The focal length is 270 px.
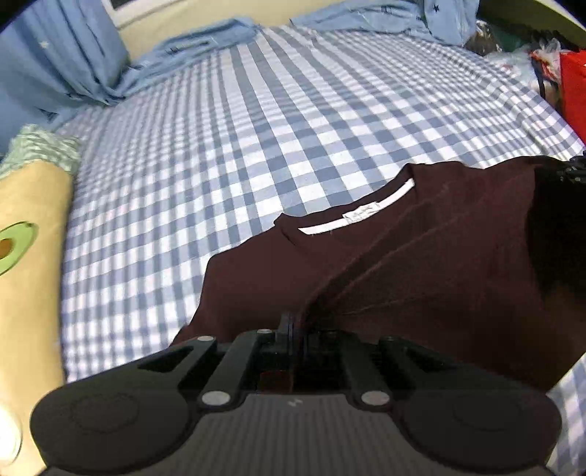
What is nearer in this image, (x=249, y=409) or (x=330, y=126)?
(x=249, y=409)

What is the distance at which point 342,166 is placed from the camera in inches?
15.31

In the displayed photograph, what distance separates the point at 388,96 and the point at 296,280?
444 millimetres

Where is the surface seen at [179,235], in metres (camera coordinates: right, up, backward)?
(-0.169, 0.026, -0.368)

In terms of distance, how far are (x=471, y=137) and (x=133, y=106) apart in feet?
2.85

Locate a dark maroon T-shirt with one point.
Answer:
(421, 256)

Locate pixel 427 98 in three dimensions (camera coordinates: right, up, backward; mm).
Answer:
(283, 333, -464)

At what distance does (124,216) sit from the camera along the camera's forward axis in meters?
0.40

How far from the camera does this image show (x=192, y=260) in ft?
1.14

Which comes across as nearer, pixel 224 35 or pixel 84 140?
pixel 84 140

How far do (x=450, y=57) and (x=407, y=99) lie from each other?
38.3cm

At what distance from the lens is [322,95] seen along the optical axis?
1.608 feet

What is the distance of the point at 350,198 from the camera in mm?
361

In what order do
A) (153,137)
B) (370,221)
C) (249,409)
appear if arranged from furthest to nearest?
(153,137)
(370,221)
(249,409)

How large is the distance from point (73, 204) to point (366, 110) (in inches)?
25.73

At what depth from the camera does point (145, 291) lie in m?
0.34

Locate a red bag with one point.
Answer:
[573, 92]

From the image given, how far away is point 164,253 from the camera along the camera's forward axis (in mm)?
358

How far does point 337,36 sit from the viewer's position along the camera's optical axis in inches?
26.34
